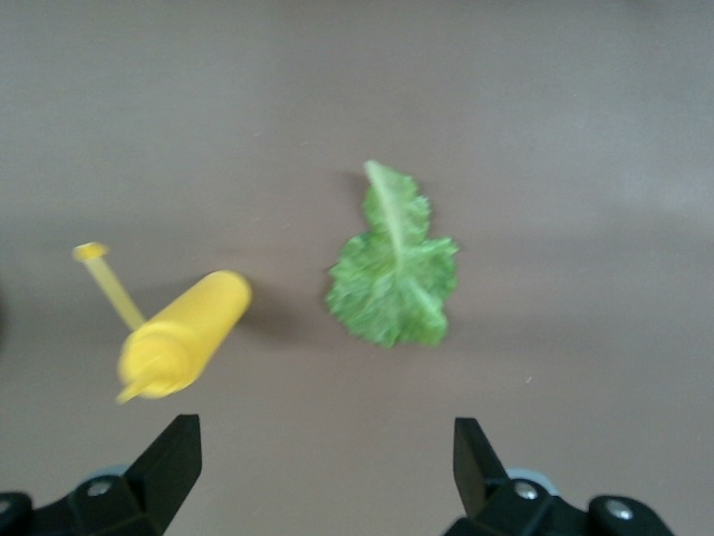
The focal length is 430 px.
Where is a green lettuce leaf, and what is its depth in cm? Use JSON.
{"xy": [393, 274], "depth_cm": 37.8}
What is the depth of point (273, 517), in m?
0.46
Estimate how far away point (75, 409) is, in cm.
43.0
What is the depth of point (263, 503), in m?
0.46
